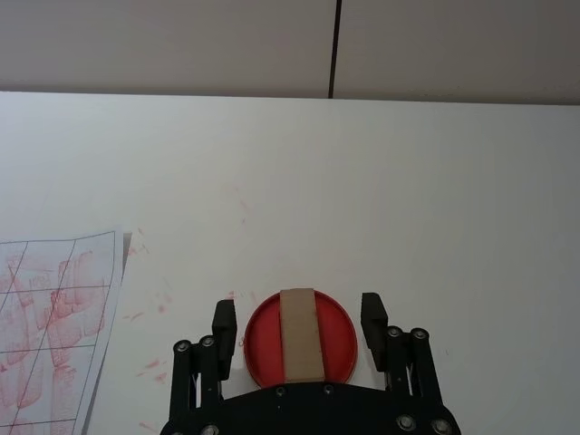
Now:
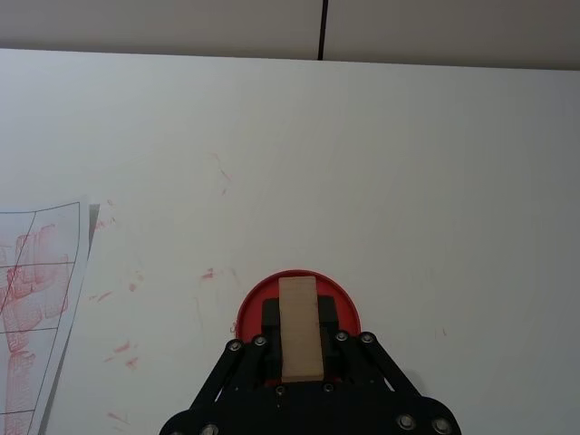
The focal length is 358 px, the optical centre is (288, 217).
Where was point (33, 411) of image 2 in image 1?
[74, 420]
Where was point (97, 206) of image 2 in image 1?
[129, 234]
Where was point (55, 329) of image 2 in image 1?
[93, 346]
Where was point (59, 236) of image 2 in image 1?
[96, 261]
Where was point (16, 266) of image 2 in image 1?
[59, 289]
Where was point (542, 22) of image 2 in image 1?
[536, 61]
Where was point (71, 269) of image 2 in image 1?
[106, 292]
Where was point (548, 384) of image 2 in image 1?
[550, 403]
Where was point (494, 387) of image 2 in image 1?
[497, 404]
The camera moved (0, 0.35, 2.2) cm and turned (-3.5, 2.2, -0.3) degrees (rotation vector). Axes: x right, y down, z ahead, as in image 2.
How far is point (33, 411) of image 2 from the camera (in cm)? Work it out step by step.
Same point in image 1: (74, 420)
Lens distortion: small
Corrected for the turn = (74, 420) rotated by (3.5, -2.2, 0.3) degrees = (61, 395)
Shift in x = 61 - 33 = 28 px
Pixels from centre = 61 - 288 = -227 px
Depth = (focal length · move right - pixels from centre · move ahead) / shift = (358 · 0 - (-227) · 2.2) / 28 = (0 - (-499.4)) / 28 = 499.4 / 28 = 17.8 cm
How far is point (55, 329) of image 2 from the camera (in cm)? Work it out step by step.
Same point in image 1: (93, 346)
Lens distortion: small
Corrected for the turn = (93, 346) rotated by (3.5, -2.2, 0.3) degrees = (78, 323)
Shift in x = 78 - 55 = 23 px
Pixels from centre = 78 - 288 = -210 px
Depth = (focal length · move right - pixels from centre · move ahead) / shift = (358 · 0 - (-210) · 2.2) / 23 = (0 - (-462)) / 23 = 462 / 23 = 20.1 cm
